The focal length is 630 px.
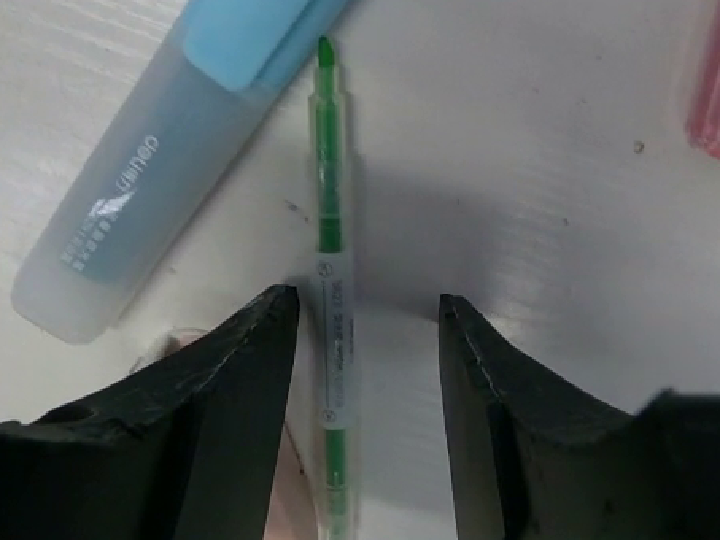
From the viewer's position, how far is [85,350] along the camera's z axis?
0.526 ft

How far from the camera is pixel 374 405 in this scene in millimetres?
164

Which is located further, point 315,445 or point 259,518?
point 315,445

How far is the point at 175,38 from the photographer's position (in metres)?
0.12

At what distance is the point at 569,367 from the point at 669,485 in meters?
0.13

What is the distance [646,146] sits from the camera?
0.13 m

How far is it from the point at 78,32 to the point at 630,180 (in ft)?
0.40

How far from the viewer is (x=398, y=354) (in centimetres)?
15.7

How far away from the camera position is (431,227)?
0.14 meters

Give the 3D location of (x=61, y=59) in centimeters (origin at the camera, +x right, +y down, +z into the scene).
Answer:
(-6.3, -4.4, 13.1)

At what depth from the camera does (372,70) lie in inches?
5.07

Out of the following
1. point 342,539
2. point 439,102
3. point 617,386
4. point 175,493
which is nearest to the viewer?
point 175,493

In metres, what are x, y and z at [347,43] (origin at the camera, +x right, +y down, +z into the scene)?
(-0.003, -0.047, 0.127)

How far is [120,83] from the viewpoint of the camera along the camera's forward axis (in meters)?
0.13

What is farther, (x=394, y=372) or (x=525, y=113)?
(x=394, y=372)

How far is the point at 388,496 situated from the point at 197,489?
0.11 m

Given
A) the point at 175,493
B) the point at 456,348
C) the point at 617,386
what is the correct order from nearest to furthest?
the point at 175,493 → the point at 456,348 → the point at 617,386

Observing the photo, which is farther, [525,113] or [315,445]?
[315,445]

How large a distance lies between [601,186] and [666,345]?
0.153 ft

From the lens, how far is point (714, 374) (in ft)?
0.51

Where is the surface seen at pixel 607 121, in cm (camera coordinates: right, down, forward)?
(5.4, -3.2, 13.1)

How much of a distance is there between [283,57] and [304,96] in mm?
16

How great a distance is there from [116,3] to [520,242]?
0.10 metres
